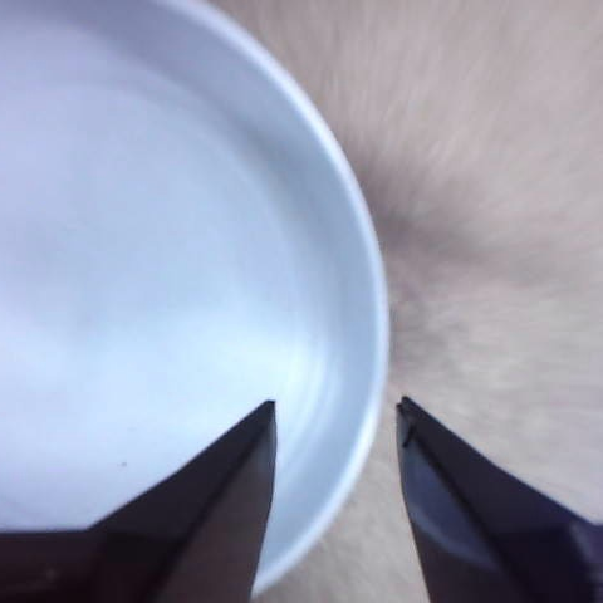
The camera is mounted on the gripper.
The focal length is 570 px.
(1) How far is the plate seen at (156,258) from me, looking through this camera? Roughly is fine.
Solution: 187 mm
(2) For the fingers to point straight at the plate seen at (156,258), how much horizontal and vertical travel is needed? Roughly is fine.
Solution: left 60 mm, up 19 mm
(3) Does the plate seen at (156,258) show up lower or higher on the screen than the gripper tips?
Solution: higher
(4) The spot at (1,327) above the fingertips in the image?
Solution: yes
